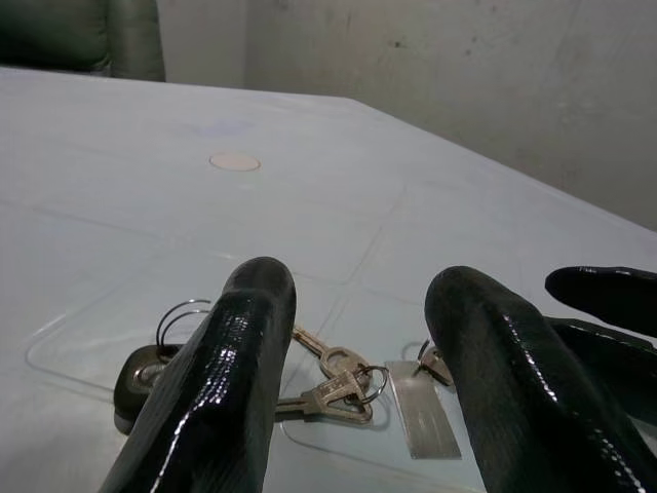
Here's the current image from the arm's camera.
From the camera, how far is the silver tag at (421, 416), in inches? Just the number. 7.0
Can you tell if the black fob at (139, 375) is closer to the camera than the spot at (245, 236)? yes
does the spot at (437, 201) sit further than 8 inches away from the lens yes
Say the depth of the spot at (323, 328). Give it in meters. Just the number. 0.214
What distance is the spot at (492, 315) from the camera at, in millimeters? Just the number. 75
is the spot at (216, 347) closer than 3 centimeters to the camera no
